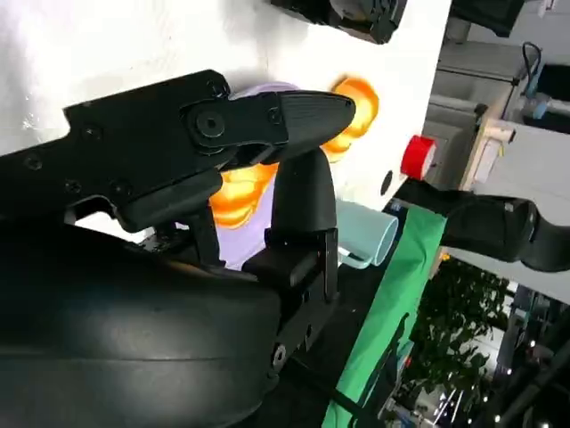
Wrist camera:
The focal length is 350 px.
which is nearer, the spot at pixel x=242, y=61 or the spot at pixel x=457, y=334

the spot at pixel x=242, y=61

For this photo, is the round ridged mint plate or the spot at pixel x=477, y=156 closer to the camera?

No round ridged mint plate in view, so I can't say.

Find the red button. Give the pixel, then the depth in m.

x=418, y=158, 0.76 m

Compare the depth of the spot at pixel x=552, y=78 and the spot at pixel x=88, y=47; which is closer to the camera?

the spot at pixel x=88, y=47

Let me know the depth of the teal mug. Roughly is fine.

0.50 m

